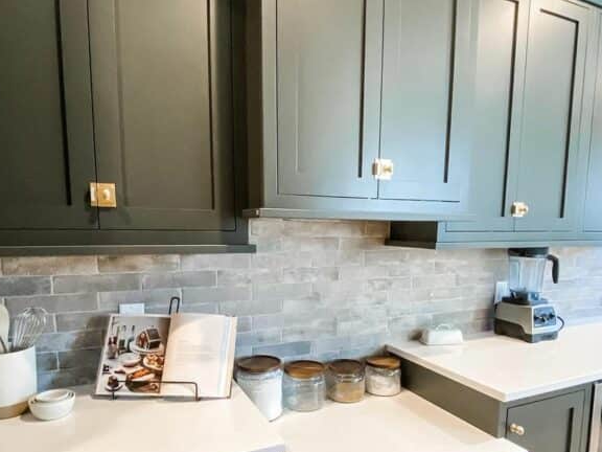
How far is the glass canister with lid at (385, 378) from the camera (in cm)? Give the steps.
Edge pixels: (382, 354), (382, 396)
Actual size ≈ 17.9 cm
Size in the image = 396 - 354 = 42 px
Focal length ≈ 430 px
Depth = focal length * actual size / size in the image = 430 * 17.9 / 42 = 183.3 cm
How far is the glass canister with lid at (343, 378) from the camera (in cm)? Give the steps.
Edge pixels: (345, 359), (345, 403)
Actual size ≈ 18.0 cm
Size in the image = 403 - 359 = 44 px
Depth = focal length * actual size / size in the image = 430 * 18.0 / 44 = 175.9 cm
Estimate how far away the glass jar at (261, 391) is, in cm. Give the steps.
Edge pixels: (269, 355), (270, 421)
Actual size ≈ 23.5 cm
Size in the image = sqrt((270 - 269)^2 + (421 - 355)^2) = 66 px
Depth = focal length * actual size / size in the image = 430 * 23.5 / 66 = 153.1 cm
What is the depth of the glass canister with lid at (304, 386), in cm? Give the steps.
Edge pixels: (304, 359), (304, 412)
Actual size ≈ 20.3 cm
Size in the image = 412 - 359 = 53 px
Depth = focal length * actual size / size in the image = 430 * 20.3 / 53 = 164.7 cm
